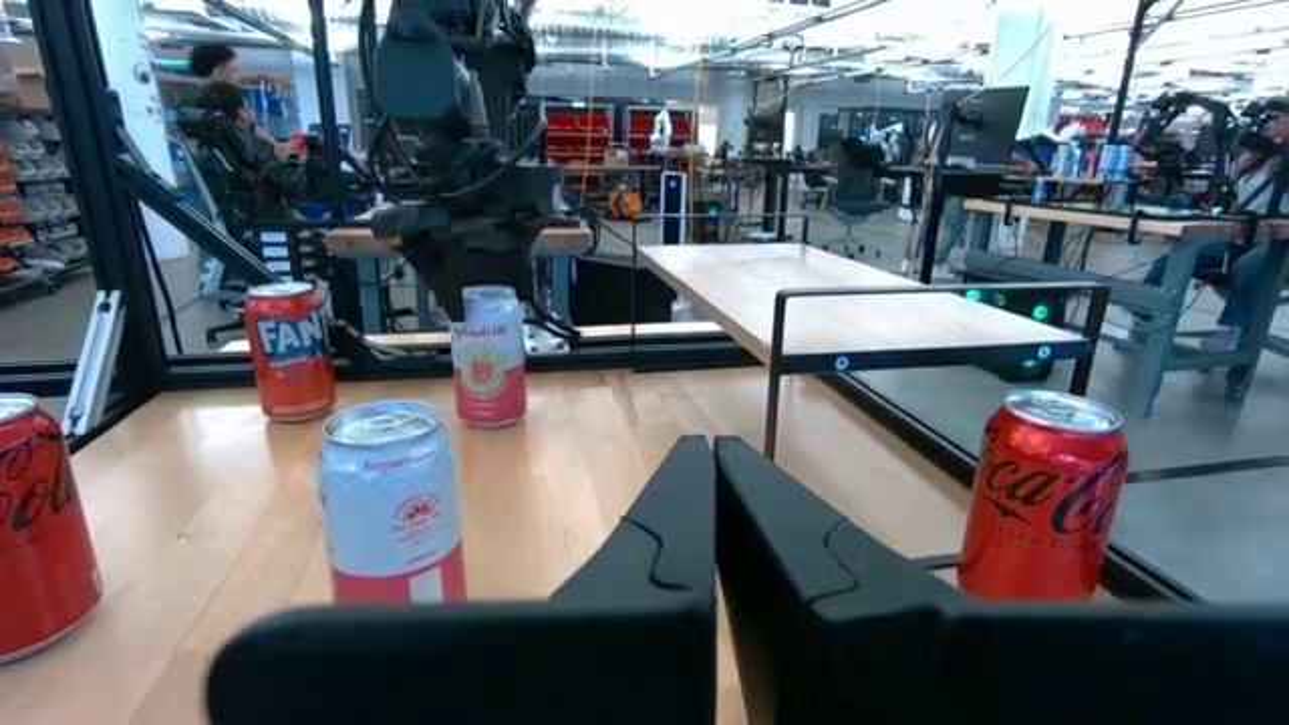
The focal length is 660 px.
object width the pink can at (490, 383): 6.0 cm.
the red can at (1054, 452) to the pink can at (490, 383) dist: 42.4 cm.
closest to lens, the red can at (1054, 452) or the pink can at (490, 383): The red can.
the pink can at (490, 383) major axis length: 12.6 cm.
